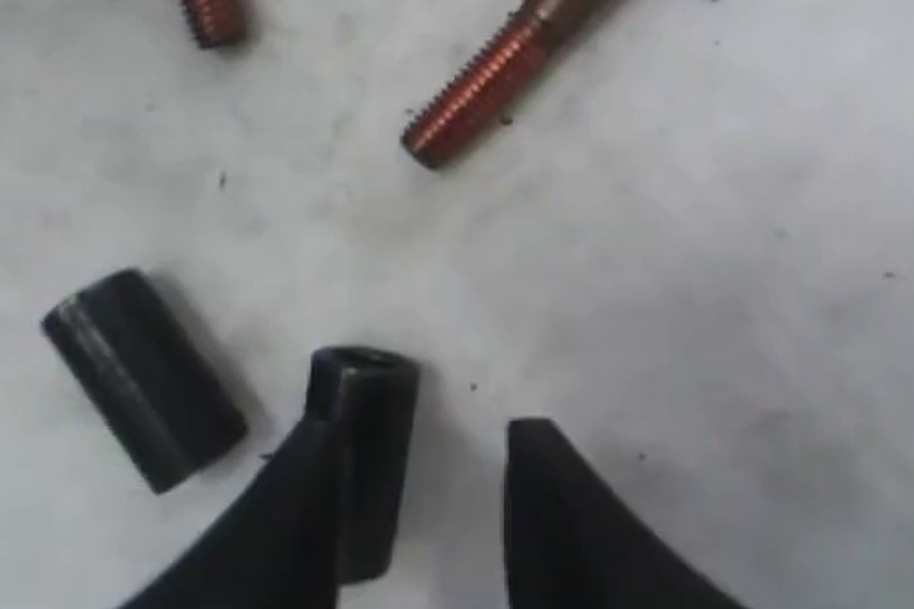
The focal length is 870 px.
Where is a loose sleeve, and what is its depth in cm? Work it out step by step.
Position in the image: (142, 377)
Edge pixels: (86, 288), (206, 464)
Apparent span = sqrt((206 - 86)^2 + (464 - 288)^2) = 213 px
Real span ≈ 3.4 cm
Distance from the camera = focal length * real span / apparent span = 870 * 3.4 / 213 = 13.9 cm
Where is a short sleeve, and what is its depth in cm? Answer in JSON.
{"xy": [368, 428], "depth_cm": 13.6}
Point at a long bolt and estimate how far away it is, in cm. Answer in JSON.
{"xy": [572, 2], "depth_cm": 13.5}
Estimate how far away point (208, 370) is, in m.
0.145
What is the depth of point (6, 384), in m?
0.155
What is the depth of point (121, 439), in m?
0.140
